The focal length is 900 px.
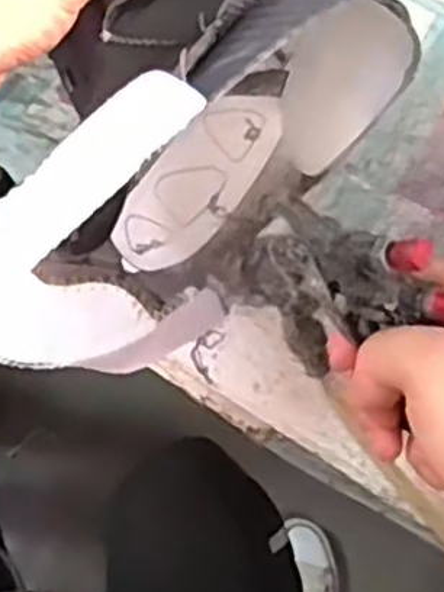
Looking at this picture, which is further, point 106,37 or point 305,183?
point 305,183

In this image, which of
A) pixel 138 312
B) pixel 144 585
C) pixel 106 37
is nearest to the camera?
pixel 106 37

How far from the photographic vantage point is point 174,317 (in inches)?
18.72

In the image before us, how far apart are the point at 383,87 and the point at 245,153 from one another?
0.281 feet

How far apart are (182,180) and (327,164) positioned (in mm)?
86

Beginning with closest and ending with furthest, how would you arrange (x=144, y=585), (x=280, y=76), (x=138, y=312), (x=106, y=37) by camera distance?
(x=106, y=37) < (x=138, y=312) < (x=280, y=76) < (x=144, y=585)

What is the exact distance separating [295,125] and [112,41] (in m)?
0.14

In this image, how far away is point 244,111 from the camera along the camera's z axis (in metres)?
0.52

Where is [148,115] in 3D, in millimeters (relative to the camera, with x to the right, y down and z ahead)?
(-28, -69, 341)

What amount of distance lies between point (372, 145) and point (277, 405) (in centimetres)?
17.5

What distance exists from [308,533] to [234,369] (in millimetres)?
737

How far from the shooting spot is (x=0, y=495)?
3.884 ft

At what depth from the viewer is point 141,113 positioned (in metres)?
0.34

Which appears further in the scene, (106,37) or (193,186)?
(193,186)

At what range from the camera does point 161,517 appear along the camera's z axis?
2.385 ft

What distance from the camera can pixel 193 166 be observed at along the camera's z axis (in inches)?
19.79

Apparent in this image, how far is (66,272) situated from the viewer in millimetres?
437

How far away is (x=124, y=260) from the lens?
45.6 cm

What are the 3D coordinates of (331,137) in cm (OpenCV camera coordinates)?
(6.2, -9.0, 51.0)

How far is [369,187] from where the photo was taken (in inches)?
21.10

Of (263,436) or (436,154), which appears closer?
(263,436)

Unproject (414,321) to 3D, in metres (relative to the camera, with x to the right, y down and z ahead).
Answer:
(0.069, 0.009, 0.332)

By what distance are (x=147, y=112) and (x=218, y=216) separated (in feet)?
0.54
